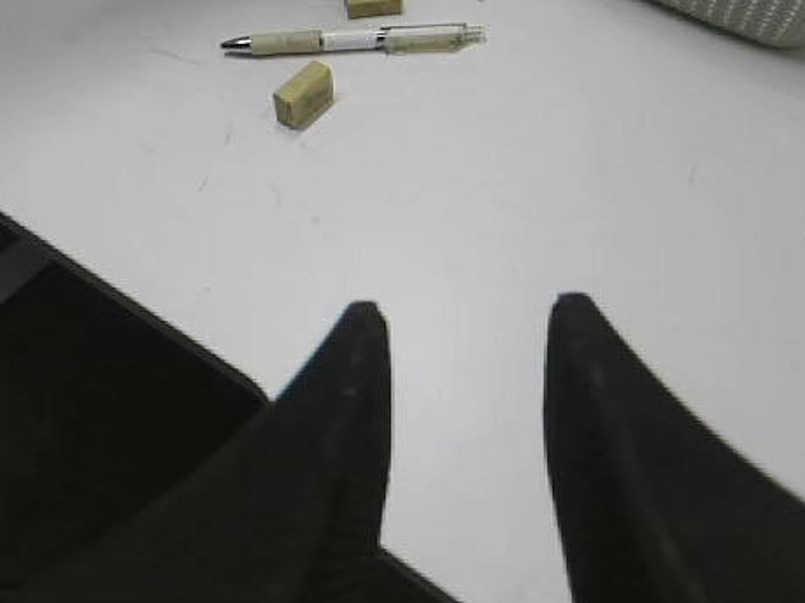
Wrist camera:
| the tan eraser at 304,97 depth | 435 mm. |
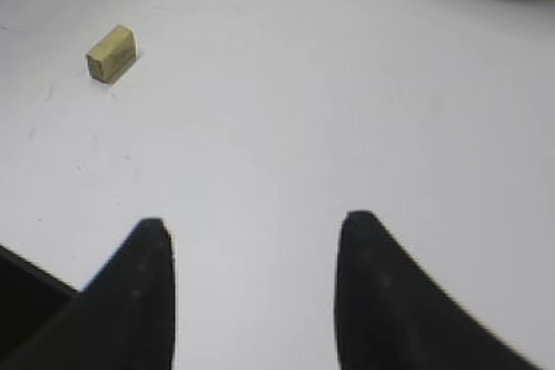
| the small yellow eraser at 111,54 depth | 434 mm. |
